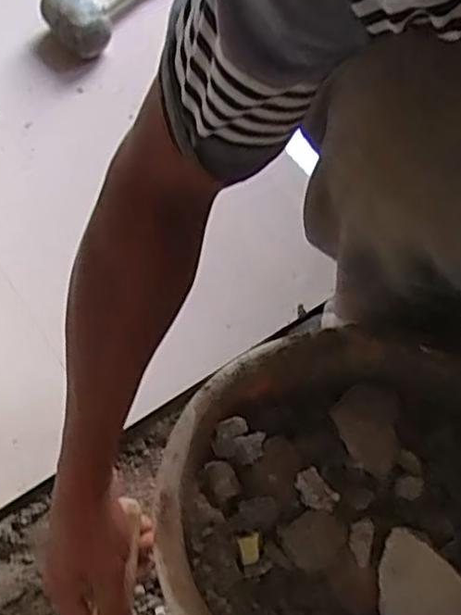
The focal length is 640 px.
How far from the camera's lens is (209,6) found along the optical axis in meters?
0.313

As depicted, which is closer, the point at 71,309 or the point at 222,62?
the point at 222,62

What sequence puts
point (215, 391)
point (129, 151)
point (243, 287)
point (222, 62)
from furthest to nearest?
point (243, 287) > point (215, 391) > point (129, 151) > point (222, 62)

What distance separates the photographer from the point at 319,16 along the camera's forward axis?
26.2 cm

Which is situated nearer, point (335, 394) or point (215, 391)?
point (215, 391)

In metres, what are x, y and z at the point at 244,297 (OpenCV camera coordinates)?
(0.013, -0.009, 0.664)

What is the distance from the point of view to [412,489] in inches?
18.29

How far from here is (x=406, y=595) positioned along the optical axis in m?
0.426

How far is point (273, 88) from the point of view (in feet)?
1.012

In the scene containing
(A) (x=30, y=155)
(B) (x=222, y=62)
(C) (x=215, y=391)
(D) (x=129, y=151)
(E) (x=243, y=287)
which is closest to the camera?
(B) (x=222, y=62)

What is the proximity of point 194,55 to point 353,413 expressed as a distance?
0.867ft

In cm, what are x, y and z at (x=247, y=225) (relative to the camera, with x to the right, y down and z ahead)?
(1.5, -8.1, 65.0)

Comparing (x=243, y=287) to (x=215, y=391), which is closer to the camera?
(x=215, y=391)

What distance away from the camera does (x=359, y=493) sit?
467 mm

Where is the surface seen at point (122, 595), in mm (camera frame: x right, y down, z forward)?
(-82, 218, 473)

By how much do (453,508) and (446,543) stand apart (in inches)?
0.98

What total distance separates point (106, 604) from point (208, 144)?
1.117 feet

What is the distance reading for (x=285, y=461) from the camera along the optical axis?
466 millimetres

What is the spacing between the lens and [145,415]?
617mm

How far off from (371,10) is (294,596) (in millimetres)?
378

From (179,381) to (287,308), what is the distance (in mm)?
137

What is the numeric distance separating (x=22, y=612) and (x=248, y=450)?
26.4 cm

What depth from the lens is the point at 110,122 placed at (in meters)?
0.789
